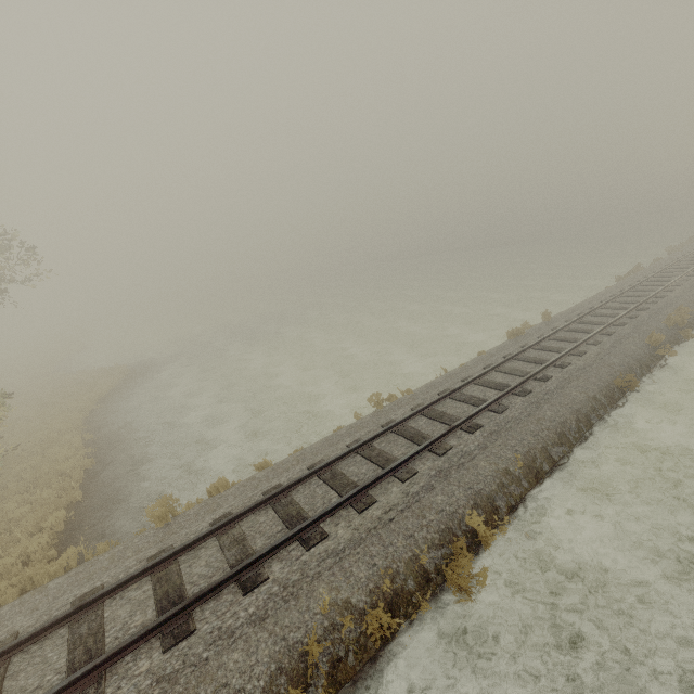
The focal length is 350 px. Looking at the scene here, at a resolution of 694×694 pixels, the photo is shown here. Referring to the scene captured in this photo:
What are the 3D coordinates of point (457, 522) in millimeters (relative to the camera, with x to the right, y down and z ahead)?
(2433, 3872, 7672)

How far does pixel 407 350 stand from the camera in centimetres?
2214

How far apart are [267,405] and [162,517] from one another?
27.2 feet

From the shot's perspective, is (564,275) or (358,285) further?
(358,285)

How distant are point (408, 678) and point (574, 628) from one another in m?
3.03

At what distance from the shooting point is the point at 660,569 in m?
6.81

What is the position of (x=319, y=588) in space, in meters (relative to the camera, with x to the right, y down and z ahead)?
(-0.53, 4.60, 6.62)

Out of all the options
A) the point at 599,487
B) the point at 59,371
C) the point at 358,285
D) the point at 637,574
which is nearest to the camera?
the point at 637,574

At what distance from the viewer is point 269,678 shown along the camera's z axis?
542 centimetres

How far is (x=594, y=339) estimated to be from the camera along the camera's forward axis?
49.1 ft

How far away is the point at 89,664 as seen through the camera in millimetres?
5664

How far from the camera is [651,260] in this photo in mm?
33219

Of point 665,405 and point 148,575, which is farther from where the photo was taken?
point 665,405

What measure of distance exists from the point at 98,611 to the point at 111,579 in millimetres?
788

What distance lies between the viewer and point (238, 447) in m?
13.8

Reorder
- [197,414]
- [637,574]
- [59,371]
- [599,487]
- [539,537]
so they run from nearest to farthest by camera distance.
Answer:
[637,574] → [539,537] → [599,487] → [197,414] → [59,371]

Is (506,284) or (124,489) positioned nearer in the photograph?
(124,489)

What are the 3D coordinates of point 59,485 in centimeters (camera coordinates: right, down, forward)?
(-1031, 495, 1242)

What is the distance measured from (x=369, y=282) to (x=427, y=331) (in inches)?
1324

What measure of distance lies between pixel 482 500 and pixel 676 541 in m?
3.90

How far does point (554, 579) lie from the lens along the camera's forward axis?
6945 millimetres
